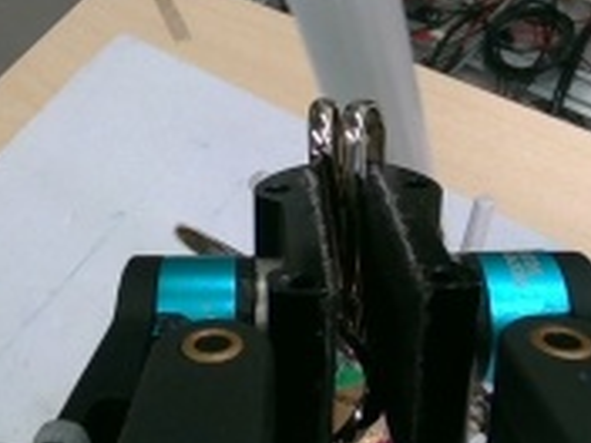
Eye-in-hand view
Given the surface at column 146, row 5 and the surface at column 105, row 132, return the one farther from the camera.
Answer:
surface at column 146, row 5
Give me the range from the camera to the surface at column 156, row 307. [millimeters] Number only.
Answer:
83
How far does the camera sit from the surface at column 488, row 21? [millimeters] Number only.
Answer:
1323
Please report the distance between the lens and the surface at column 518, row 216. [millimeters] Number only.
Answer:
402
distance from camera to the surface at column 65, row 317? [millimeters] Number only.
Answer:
420
